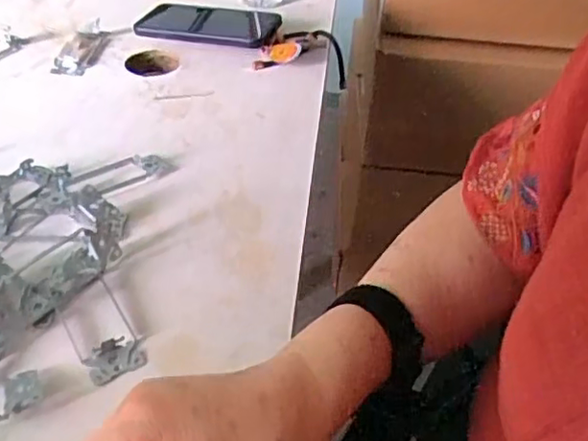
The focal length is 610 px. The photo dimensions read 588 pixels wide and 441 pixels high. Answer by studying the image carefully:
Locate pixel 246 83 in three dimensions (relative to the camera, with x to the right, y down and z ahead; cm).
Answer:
(-4.9, -14.4, 64.4)

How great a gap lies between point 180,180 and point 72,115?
0.153 meters

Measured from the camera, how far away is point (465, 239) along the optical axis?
0.367 meters

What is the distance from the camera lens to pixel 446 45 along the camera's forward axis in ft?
2.973

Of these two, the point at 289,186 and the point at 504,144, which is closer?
the point at 504,144

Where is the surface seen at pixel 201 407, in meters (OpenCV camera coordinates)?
(-0.040, 0.081, 0.266)

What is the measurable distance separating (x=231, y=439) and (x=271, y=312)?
0.537ft

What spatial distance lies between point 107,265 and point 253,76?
0.294 metres

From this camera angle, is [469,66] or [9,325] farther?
[469,66]

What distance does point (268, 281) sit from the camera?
446 millimetres

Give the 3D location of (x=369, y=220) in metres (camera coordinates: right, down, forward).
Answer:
(0.143, 0.001, 1.156)

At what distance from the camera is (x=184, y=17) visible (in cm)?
72.8

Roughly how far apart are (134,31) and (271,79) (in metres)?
0.191

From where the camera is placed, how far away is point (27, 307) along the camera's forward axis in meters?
0.417

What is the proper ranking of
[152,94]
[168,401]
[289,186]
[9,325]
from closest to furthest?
1. [168,401]
2. [9,325]
3. [289,186]
4. [152,94]

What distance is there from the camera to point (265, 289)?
1.446 ft

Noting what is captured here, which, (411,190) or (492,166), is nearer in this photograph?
(492,166)

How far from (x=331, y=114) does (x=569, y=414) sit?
1.100 m

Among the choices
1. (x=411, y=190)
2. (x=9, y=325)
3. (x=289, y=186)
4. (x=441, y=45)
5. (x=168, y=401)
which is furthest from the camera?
(x=411, y=190)

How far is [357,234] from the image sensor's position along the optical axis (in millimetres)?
1179

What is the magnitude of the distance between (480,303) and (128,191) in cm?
29.7

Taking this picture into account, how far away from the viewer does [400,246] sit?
1.205ft

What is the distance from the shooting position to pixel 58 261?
435 millimetres
